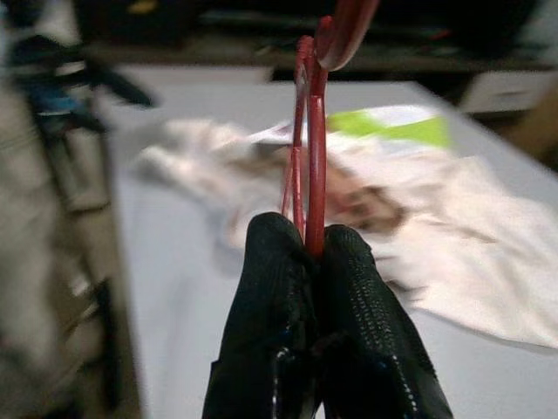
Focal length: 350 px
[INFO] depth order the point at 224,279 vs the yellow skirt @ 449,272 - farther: no yellow skirt in view
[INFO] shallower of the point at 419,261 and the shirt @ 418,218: the point at 419,261
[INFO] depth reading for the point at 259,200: 39.9 centimeters
